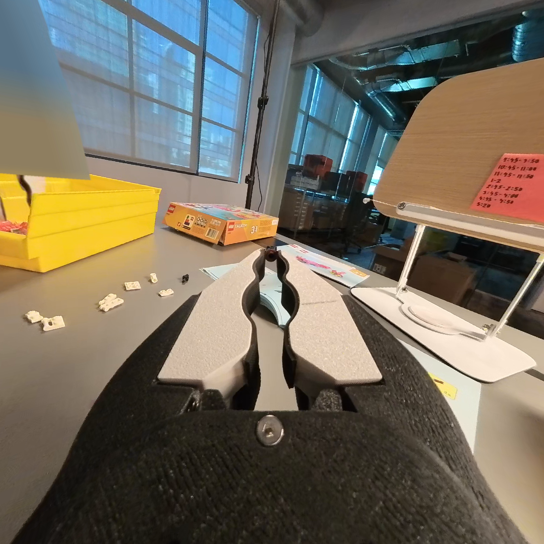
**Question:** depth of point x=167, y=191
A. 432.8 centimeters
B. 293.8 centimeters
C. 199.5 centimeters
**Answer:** B

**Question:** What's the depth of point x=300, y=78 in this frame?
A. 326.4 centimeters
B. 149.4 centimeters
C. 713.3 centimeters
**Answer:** A

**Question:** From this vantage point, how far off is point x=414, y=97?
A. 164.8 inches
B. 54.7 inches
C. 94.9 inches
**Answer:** A

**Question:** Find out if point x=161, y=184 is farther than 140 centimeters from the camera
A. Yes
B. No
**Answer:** A

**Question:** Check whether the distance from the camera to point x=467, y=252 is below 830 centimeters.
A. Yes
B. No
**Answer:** A

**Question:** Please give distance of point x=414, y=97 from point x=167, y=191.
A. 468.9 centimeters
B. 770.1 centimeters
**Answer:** A

